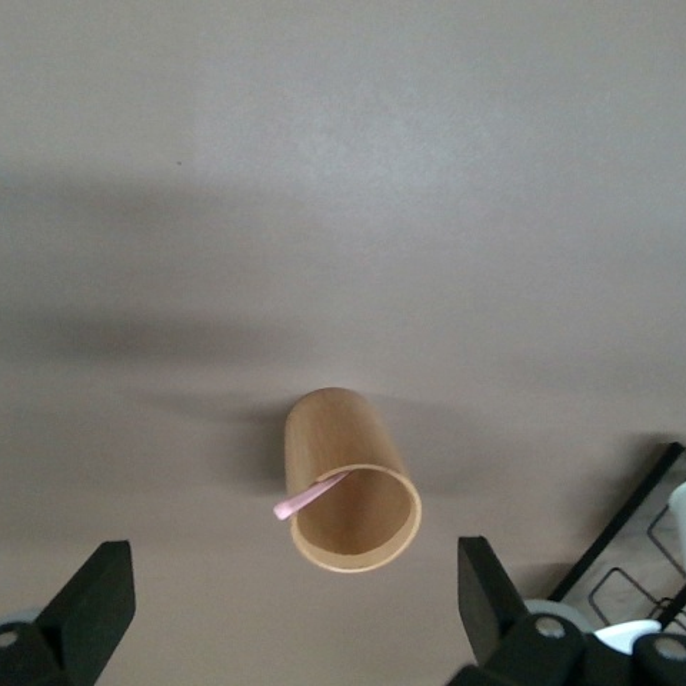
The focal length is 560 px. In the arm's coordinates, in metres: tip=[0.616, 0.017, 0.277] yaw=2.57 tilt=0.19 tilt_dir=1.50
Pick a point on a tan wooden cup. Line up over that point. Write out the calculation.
Tan wooden cup: pixel (360, 525)
Where the gripper would land: (282, 323)
Offset right in the image ~ 0.050 m
Offset up in the image ~ -0.131 m
Image right, in the arm's axes = (cos(yaw), sin(yaw)) = (cos(2.57), sin(2.57)) = (-0.841, 0.541)
Image up, in the arm's axes = (-sin(yaw), cos(yaw)) = (-0.541, -0.841)
Move = offset right * image right + offset up * image up = 0.050 * (-0.841, 0.541) + (-0.131) * (-0.541, -0.841) = (0.029, 0.137) m
Target = tip + move = (0.616, 0.017) + (0.029, 0.137) = (0.645, 0.154) m
Distance to move = sqrt(0.029**2 + 0.137**2) = 0.140 m
Lined up before the move (within 0.02 m)? 0.140 >= 0.02, so no
